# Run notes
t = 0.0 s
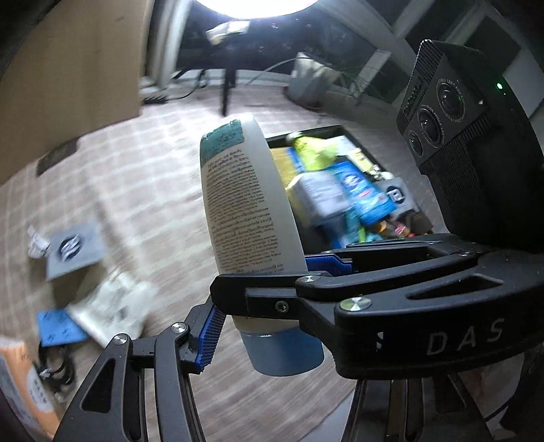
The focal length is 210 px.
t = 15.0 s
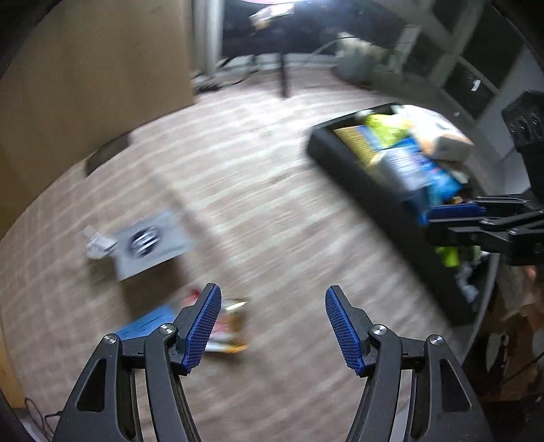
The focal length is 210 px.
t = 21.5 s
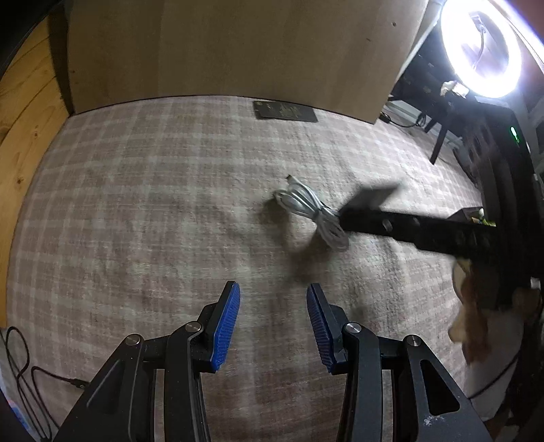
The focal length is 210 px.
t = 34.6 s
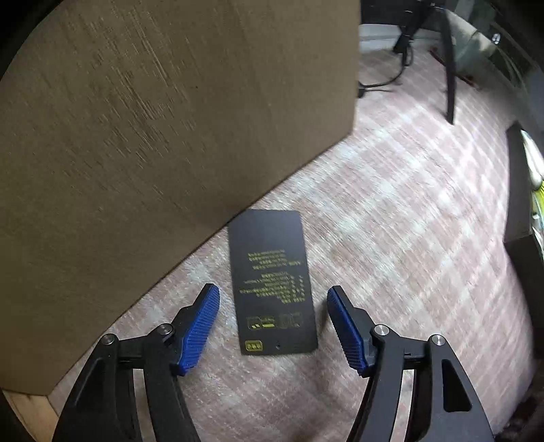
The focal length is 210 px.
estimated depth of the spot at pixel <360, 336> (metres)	0.072
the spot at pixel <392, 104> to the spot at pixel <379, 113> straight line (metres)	0.030
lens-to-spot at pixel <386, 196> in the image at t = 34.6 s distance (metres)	0.146
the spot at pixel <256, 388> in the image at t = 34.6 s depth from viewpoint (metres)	0.116
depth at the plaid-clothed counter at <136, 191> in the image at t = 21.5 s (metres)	0.183
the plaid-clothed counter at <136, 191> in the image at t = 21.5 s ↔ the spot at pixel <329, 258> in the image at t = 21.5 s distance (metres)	0.210
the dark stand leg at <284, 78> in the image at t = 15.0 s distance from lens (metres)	0.352
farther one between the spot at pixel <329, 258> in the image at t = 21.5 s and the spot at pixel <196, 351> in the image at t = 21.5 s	spot at pixel <329, 258> in the image at t = 21.5 s
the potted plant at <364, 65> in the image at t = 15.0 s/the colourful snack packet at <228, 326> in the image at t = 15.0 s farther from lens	potted plant
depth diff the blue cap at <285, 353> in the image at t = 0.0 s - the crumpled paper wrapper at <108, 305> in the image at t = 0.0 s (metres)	-0.078
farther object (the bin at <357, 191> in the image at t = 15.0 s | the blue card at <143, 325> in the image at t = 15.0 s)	bin
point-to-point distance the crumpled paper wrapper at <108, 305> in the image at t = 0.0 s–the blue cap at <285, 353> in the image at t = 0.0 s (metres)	0.205
